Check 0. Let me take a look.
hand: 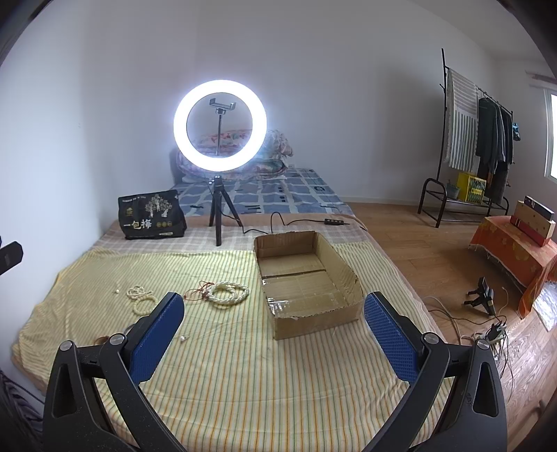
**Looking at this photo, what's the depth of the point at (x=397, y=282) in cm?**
44.3cm

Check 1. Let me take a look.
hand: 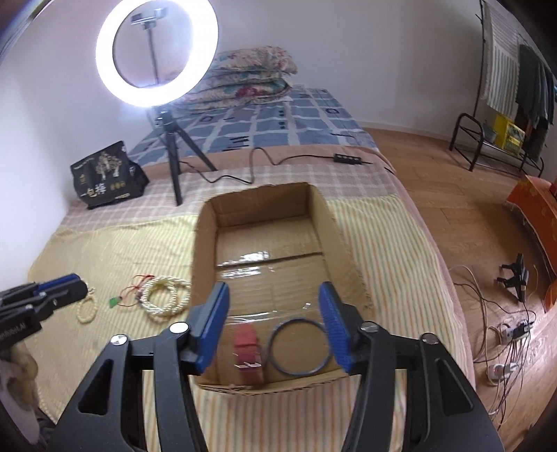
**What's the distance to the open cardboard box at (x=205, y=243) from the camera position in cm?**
28.3cm

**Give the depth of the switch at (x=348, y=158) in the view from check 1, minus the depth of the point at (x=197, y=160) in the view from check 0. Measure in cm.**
-8.9cm

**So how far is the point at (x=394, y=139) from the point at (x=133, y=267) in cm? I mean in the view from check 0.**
214.1cm

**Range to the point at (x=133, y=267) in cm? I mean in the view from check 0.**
48.8cm

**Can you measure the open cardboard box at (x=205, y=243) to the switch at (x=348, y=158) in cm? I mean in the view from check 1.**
38.2cm

